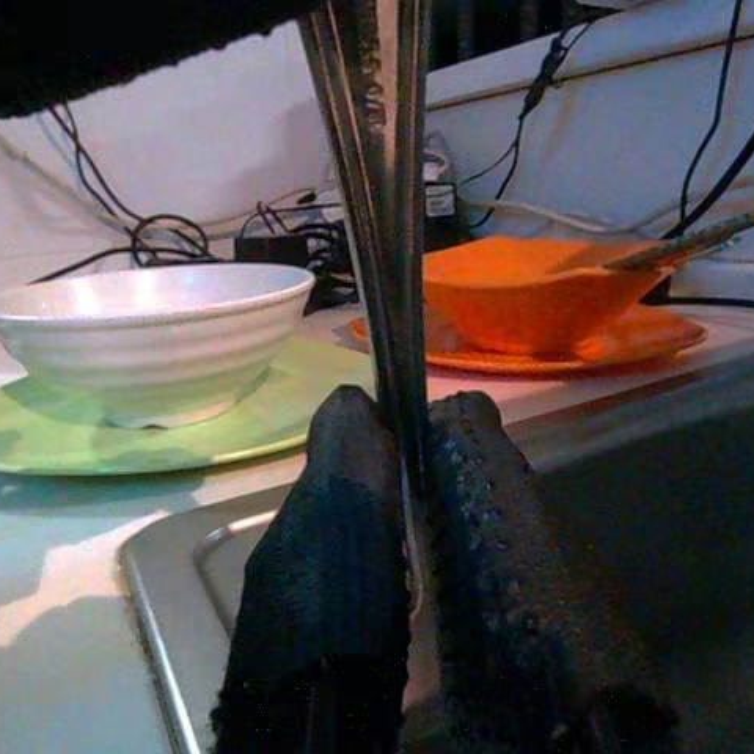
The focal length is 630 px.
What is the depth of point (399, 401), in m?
0.09
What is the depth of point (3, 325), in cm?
26.7
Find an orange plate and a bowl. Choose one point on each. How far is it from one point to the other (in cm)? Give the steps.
Orange plate: at (649, 333), depth: about 39.0 cm
Bowl: at (165, 344), depth: about 26.6 cm
Gap across the image: about 26.0 cm
Depth gap = 39.0 - 26.6 = 12.4 cm
Straight-line distance = sqrt(gap across the image^2 + depth gap^2) = sqrt(26.0^2 + 12.4^2) = 28.8 cm
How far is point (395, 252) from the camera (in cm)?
8.7
